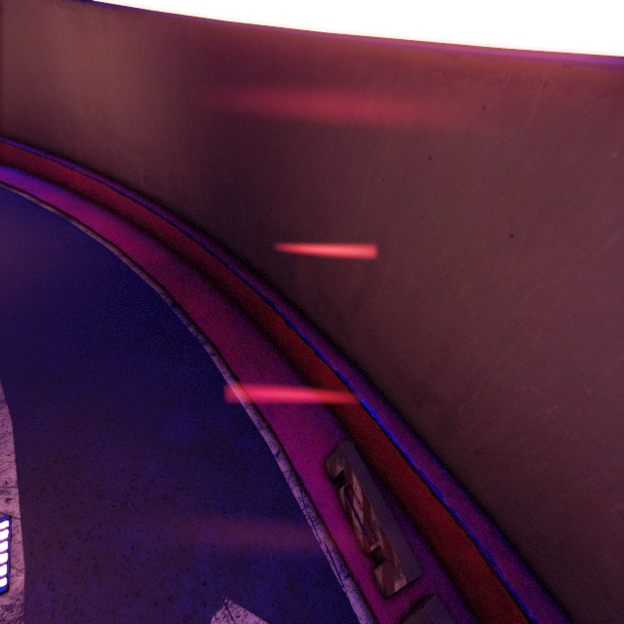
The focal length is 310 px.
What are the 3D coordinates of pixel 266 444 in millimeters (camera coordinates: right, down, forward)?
(-1082, 3153, 7445)

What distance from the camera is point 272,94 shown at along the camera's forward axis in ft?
25.0

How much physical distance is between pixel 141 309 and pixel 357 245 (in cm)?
764

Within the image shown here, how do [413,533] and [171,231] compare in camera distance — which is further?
[171,231]

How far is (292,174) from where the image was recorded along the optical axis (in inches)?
314

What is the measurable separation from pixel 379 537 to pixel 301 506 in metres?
1.68

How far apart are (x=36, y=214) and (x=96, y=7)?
335 inches

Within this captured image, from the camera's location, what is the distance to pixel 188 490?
251 inches

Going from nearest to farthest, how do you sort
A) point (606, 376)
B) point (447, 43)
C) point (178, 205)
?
point (606, 376) < point (447, 43) < point (178, 205)

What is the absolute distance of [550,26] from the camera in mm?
3838

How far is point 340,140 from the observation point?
6.48 m

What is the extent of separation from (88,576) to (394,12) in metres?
10.7

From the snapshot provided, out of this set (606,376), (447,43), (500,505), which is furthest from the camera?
(500,505)

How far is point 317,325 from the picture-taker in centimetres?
886

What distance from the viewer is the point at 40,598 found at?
4.83 metres

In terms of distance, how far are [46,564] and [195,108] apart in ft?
38.6

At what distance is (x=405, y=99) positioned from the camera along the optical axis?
5188 millimetres

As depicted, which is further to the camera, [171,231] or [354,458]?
[171,231]

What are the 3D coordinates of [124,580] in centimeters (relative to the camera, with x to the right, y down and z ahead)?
(-310, 444, 515)

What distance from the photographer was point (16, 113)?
16.1 metres

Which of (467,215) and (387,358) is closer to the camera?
(467,215)

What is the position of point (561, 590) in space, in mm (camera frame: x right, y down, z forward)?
(3740, 4179, 4684)

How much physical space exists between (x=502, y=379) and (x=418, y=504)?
321 centimetres
